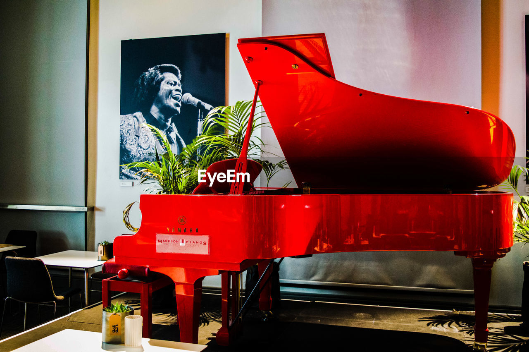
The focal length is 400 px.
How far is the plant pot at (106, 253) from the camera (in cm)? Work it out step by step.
Edges: (105, 244), (105, 260)
True size ≈ 13.8 cm
Size in the image = 260 − 244 = 16 px
Distance = focal length × true size / size in the image = 400 × 13.8 / 16 = 345.0 cm
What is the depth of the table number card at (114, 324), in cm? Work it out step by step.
Edges: (114, 312), (115, 335)
True size ≈ 8.0 cm
Size in the image = √((115 − 114)² + (335 − 312)²) = 23 px
Distance = focal length × true size / size in the image = 400 × 8.0 / 23 = 139.1 cm
